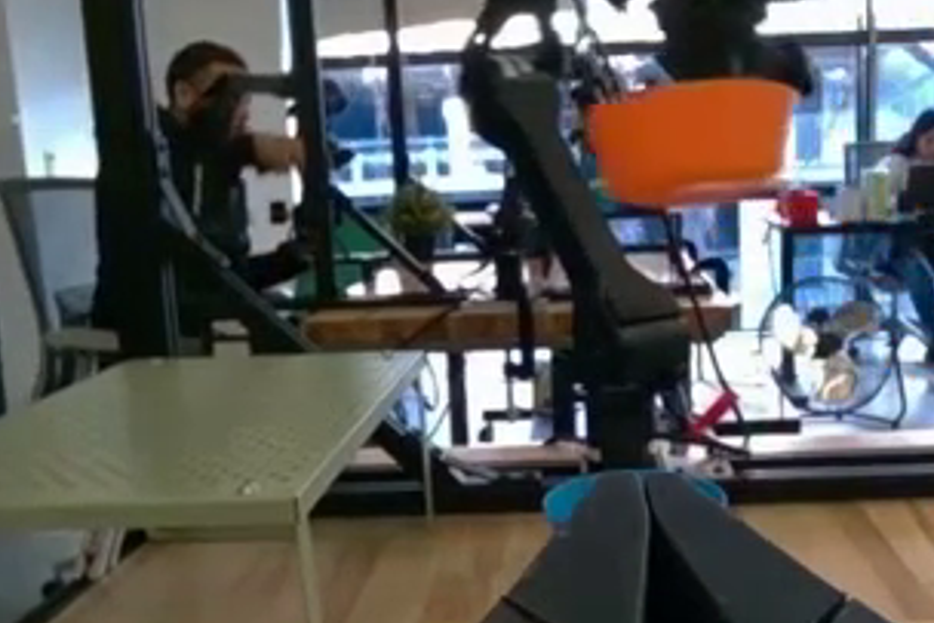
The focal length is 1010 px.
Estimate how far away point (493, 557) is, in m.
0.69
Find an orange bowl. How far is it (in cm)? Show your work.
Position in the image: (689, 136)
Edge pixels: (596, 153), (788, 132)
Span in the image = √((788 − 596)² + (153 − 132)²) = 193 px
Real span ≈ 11.8 cm
Distance = focal length × real span / span in the image = 1010 × 11.8 / 193 = 61.8 cm
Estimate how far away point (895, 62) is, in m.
4.33
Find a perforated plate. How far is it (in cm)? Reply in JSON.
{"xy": [185, 440], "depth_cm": 50.2}
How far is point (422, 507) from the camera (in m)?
0.78
